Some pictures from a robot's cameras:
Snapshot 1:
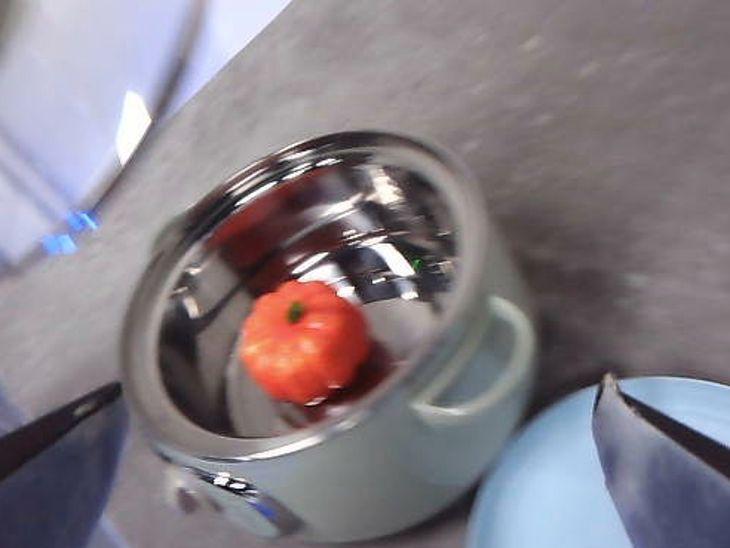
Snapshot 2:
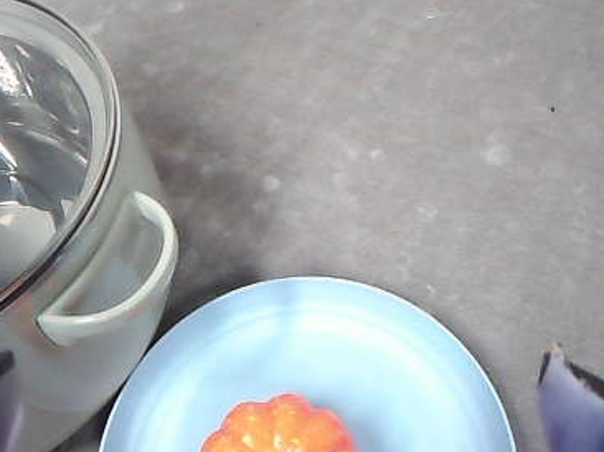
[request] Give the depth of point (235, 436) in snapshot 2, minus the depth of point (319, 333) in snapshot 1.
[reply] -0.073 m
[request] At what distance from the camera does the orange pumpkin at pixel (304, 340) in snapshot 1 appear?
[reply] Around 0.395 m
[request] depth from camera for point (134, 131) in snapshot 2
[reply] Around 0.357 m
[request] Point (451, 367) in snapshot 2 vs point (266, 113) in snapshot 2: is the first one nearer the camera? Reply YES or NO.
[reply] YES
